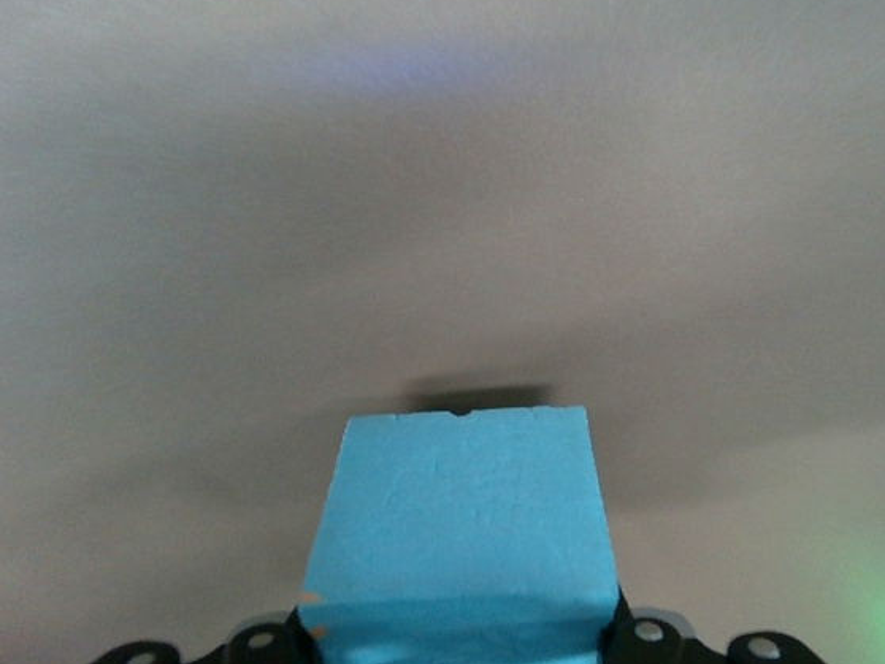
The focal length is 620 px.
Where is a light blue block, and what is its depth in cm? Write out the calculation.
Pixel: (463, 572)
Edges: (308, 565), (614, 565)
Apparent span = 614 - 308 = 306 px
Actual span ≈ 6.2 cm
Depth = focal length · actual span / apparent span = 620 · 6.2 / 306 = 12.6 cm
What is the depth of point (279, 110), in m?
0.135
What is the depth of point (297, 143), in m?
0.139
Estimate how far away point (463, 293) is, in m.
0.162
